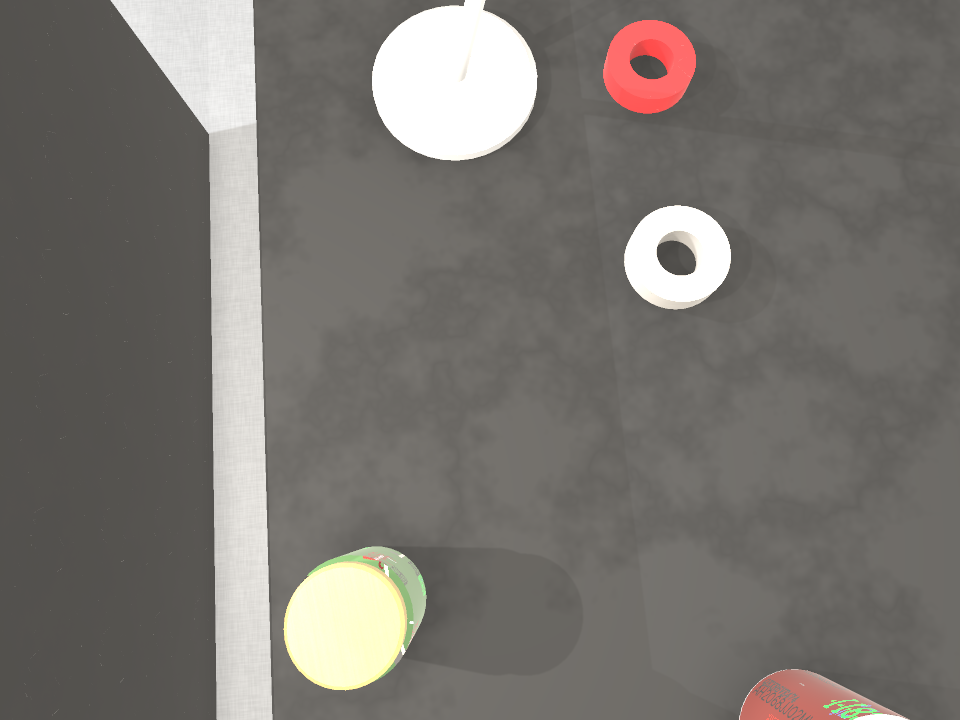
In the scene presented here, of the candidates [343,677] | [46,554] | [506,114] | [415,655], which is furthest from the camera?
[46,554]

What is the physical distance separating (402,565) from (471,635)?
0.261 ft

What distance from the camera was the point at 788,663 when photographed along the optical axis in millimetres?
461

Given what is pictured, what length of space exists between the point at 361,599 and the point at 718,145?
0.396 metres

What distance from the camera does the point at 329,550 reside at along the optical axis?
0.475 metres

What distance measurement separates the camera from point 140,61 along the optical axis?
1.095 meters

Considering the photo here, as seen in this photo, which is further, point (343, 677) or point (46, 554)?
point (46, 554)

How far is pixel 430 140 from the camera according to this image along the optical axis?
0.512 meters

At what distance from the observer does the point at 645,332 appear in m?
0.503

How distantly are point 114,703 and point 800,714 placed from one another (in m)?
0.800

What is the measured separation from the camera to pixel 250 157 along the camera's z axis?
1.368 meters

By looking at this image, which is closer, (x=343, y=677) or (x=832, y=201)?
(x=343, y=677)

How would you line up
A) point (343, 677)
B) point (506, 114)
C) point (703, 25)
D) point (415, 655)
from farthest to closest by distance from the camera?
point (703, 25)
point (506, 114)
point (415, 655)
point (343, 677)

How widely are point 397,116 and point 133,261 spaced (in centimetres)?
65.5

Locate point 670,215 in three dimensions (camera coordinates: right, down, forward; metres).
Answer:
(0.130, -0.098, 0.499)

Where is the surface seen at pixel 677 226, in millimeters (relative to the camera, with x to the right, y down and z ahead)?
(134, -91, 498)

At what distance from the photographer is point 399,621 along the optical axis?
35.9 cm

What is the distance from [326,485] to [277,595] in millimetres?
75

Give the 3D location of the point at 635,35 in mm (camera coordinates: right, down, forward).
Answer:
(112, -233, 527)

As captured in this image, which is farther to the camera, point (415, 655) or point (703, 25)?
point (703, 25)

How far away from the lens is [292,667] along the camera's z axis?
461 mm

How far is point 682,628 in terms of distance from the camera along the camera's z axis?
465 millimetres

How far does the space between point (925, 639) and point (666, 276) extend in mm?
282
